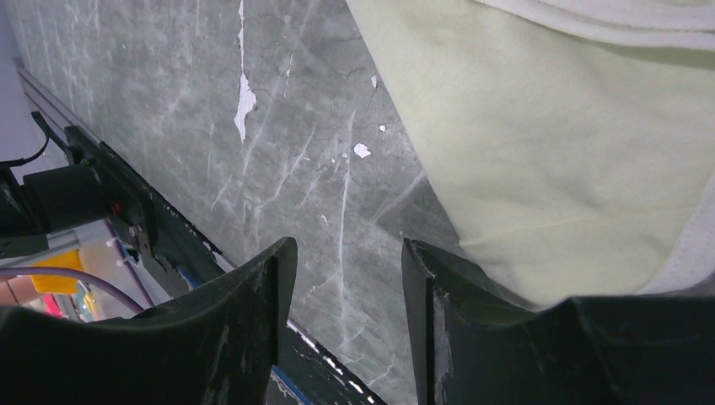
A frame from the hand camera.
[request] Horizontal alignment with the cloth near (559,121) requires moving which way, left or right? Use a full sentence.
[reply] To center on the cloth near (559,121), the arm must translate right.
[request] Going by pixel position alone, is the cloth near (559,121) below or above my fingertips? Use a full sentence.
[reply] The cloth near (559,121) appears above the fingertips in the image.
